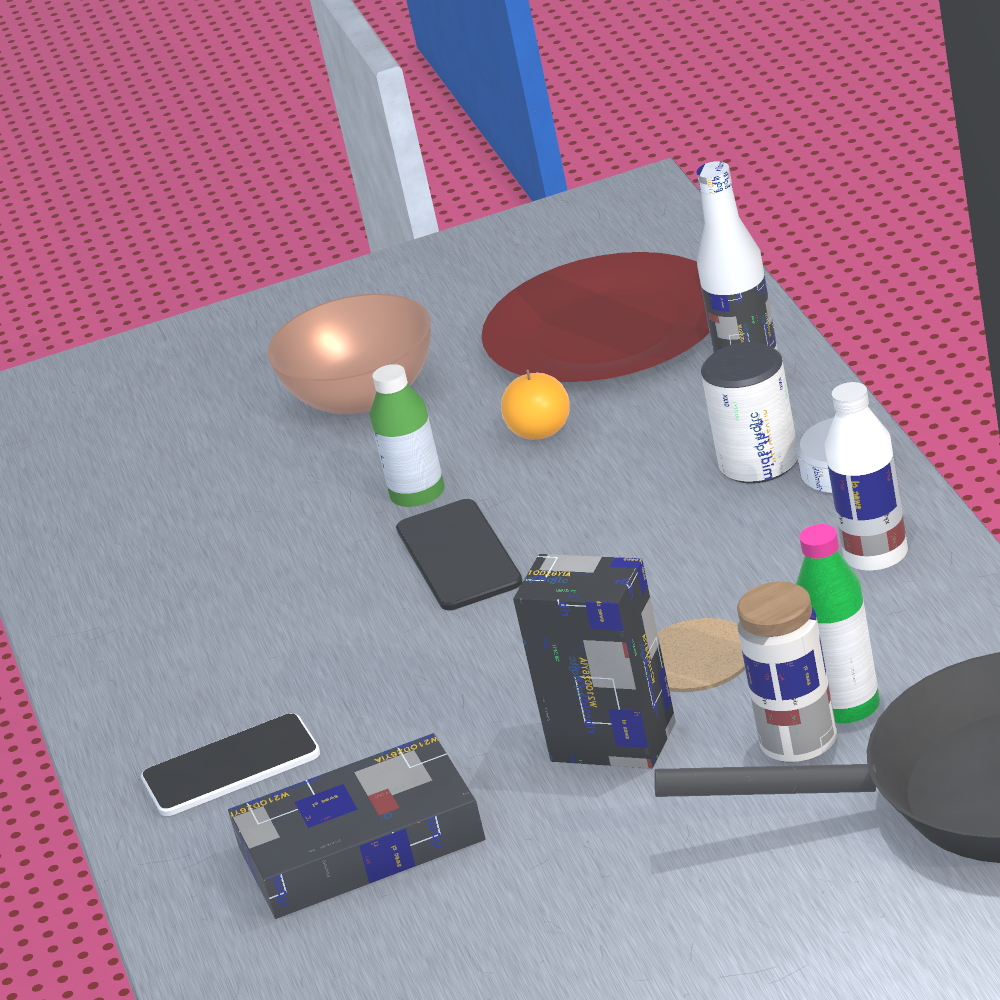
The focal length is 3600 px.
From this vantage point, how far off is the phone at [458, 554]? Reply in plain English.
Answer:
Around 3.25 meters.
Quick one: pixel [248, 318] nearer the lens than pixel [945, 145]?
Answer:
yes
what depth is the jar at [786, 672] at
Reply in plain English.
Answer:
The jar at [786, 672] sits about 2.86 meters away.
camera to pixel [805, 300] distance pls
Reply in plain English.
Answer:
Its depth is about 5.43 meters.
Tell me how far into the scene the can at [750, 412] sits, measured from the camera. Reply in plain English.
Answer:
Roughly 3.23 meters.
